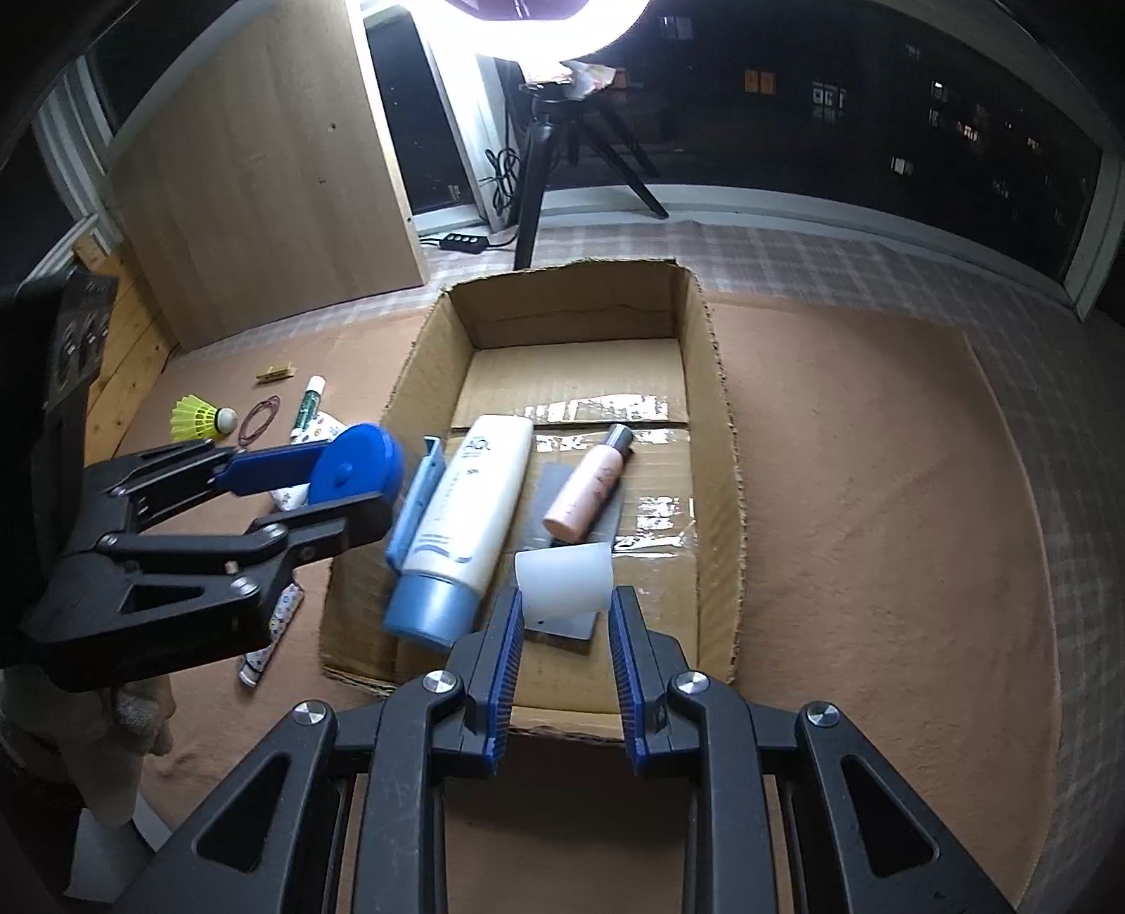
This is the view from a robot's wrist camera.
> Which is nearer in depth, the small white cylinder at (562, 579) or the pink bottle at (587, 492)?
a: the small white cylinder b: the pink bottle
a
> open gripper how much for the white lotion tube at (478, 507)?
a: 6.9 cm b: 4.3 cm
b
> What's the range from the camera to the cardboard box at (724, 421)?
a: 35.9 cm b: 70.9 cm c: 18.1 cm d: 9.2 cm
c
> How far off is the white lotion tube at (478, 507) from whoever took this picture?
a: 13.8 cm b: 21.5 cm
b
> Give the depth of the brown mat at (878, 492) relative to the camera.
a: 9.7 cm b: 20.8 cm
b
